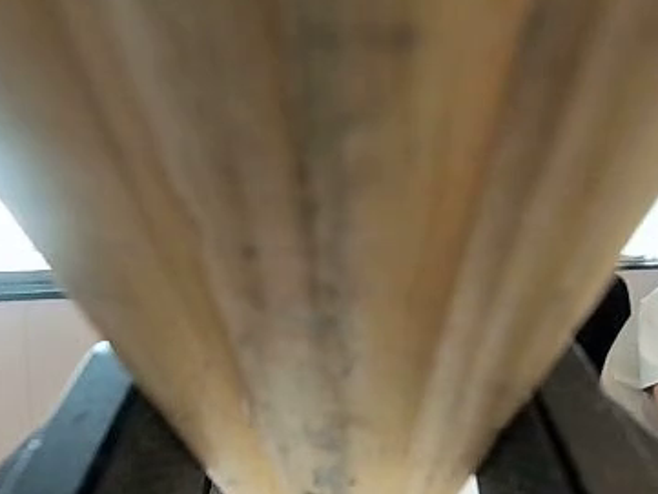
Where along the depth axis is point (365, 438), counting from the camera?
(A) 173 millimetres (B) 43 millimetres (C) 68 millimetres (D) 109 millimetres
(C) 68 millimetres
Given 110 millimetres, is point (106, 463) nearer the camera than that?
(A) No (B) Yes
(B) Yes
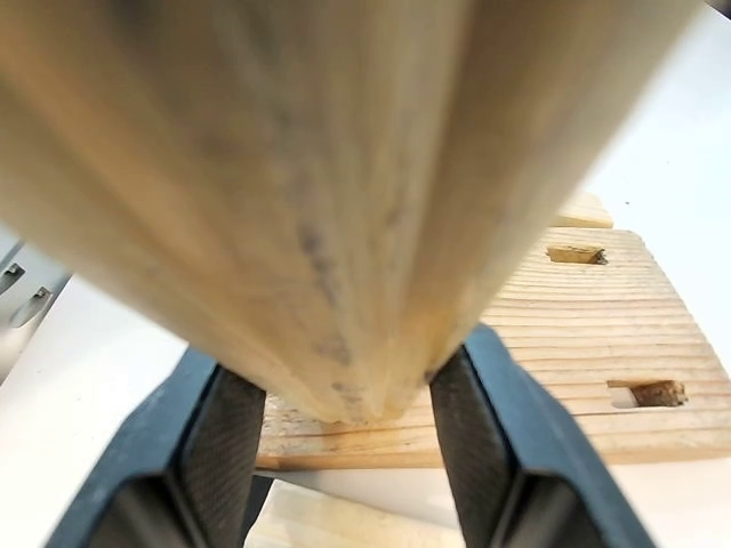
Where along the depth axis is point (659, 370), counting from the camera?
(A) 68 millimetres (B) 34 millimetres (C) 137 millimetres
(C) 137 millimetres
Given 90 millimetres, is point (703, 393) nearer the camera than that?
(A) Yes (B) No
(B) No
